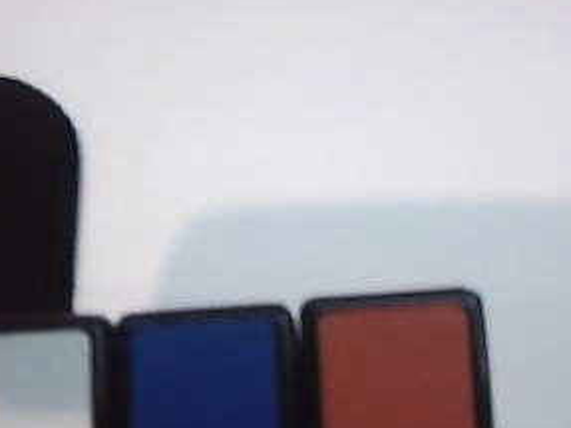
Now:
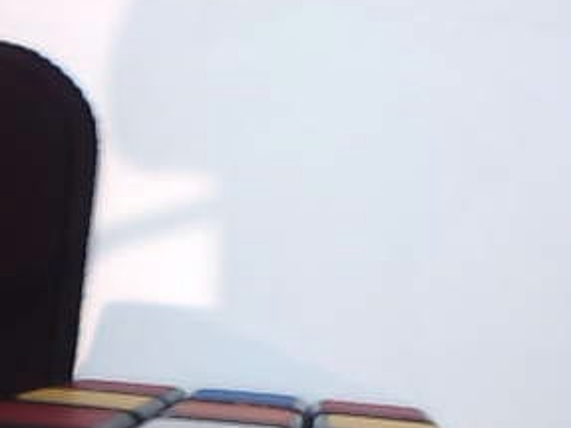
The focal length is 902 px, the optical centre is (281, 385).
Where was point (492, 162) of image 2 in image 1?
[460, 126]
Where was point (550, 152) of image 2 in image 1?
[513, 110]
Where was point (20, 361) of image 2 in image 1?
hidden
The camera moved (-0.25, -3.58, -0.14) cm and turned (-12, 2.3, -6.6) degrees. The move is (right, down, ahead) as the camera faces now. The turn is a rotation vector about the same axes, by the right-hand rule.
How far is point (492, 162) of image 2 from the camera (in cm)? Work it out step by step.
In image 1: (460, 126)
Lens distortion: small
Corrected for the turn = (460, 126) rotated by (12, -2.3, 6.6) degrees = (478, -68)
Shift in y = -68 − 162 = -230 px
Pixels from centre = -68 − 385 = -453 px
Depth = (focal length × move down − pixels from centre × move ahead) ÷ shift = (902 × (-3.58) − (-453) × (-0.14)) ÷ (-230) = (-3229.16 − 63.42) ÷ (-230) = -3292.58 ÷ (-230) = 14.3 cm
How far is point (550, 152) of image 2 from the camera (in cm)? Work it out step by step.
In image 1: (513, 110)
Lens distortion: small
Corrected for the turn = (513, 110) rotated by (12, -2.3, 6.6) degrees = (537, -79)
Shift in y = -79 − 152 = -231 px
Pixels from centre = -79 − 385 = -464 px
Depth = (focal length × move down − pixels from centre × move ahead) ÷ shift = (902 × (-3.58) − (-464) × (-0.14)) ÷ (-231) = (-3229.16 − 64.96) ÷ (-231) = -3294.12 ÷ (-231) = 14.3 cm
